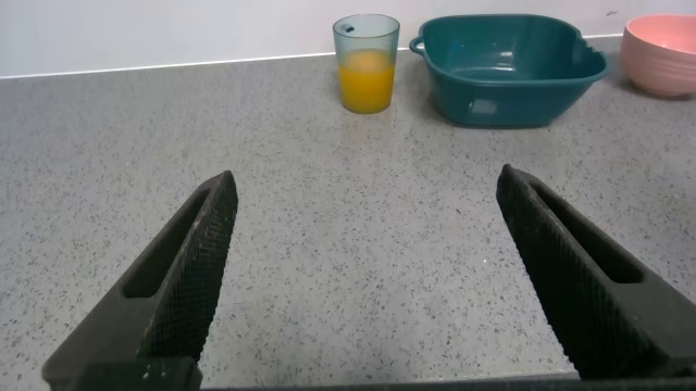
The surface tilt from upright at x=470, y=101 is 24 degrees.
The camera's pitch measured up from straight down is 45 degrees.
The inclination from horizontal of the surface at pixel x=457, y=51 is 70 degrees.
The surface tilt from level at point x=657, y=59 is 71 degrees.
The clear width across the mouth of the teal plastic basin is 21.4 cm.
